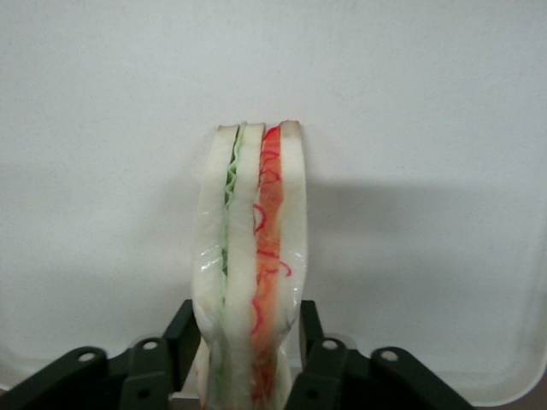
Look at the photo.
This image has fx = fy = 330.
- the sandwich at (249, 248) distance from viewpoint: 13.6 centimeters.
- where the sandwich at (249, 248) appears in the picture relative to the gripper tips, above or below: Above.
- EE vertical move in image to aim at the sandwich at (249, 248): Up.
